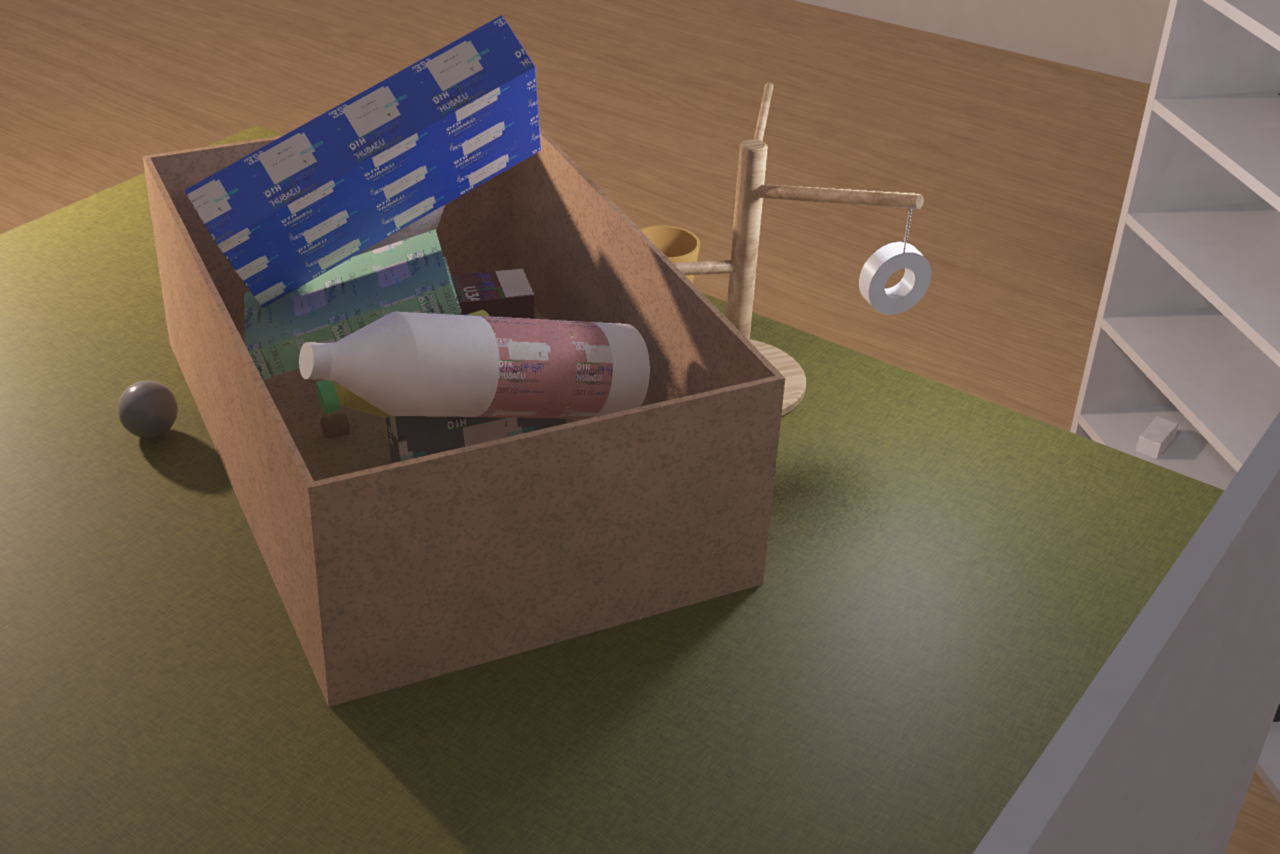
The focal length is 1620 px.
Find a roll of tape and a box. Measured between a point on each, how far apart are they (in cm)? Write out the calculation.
Roll of tape: pixel (905, 288), depth ≈ 154.5 cm
Box: pixel (374, 163), depth ≈ 136.5 cm
Gap in the image plane ≈ 48.5 cm
Depth gap = 154.5 - 136.5 = 18.0 cm
Total distance = √(gap in the image plane² + depth gap²) = √(48.5² + 18.0²) = 51.7 cm
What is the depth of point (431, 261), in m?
1.513
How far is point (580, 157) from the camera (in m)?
3.702
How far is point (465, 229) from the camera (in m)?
1.825
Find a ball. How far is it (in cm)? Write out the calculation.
Position in the image: (147, 409)
Edges: (127, 430), (168, 388)
Size in pixels = √((168 - 127)² + (430 - 388)²) = 59 px
Physical size ≈ 5.6 cm
Depth = focal length × physical size / size in pixels = 1620 × 5.6 / 59 = 153.8 cm
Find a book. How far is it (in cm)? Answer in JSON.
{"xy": [349, 301], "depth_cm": 148.5}
